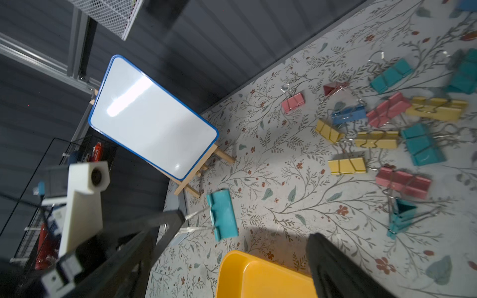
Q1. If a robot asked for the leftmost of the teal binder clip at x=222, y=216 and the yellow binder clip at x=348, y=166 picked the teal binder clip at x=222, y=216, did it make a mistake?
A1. no

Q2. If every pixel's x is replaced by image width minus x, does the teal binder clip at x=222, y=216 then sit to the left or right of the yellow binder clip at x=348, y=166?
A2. right

